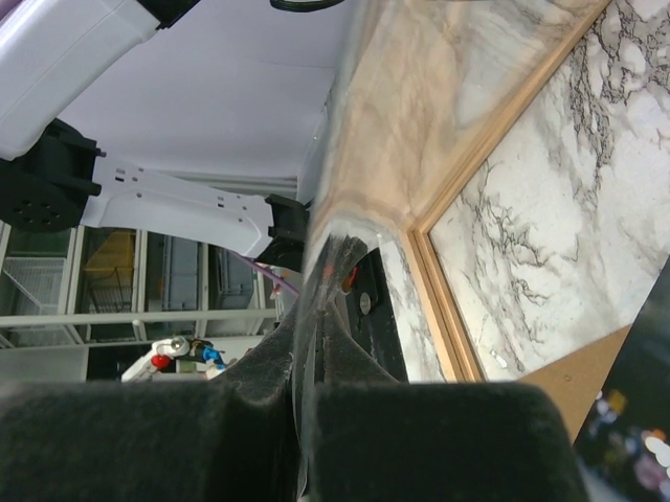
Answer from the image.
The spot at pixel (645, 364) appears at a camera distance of 222mm.
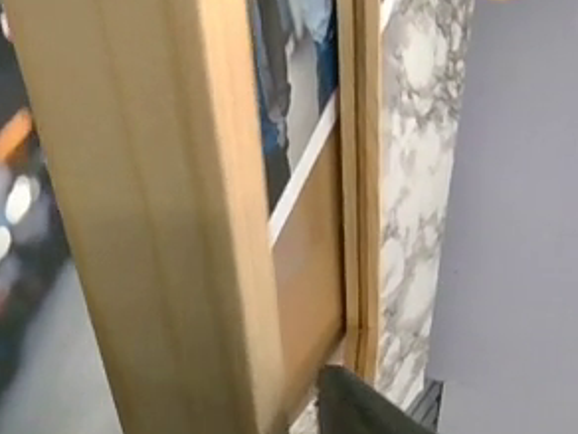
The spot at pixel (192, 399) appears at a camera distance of 106mm.
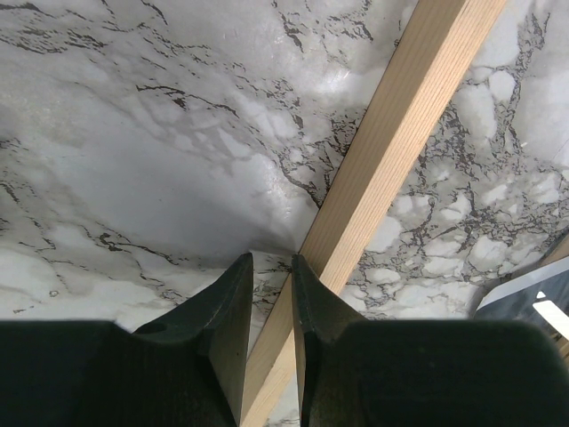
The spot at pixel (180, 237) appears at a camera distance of 134mm.
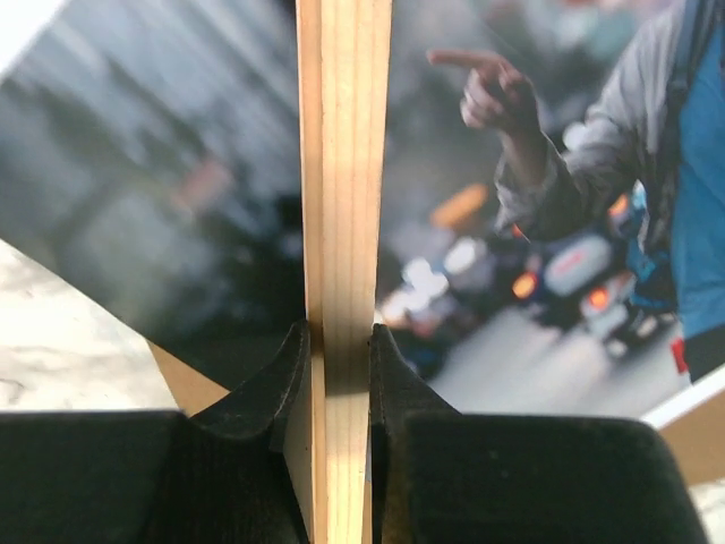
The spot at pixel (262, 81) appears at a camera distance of 117mm.
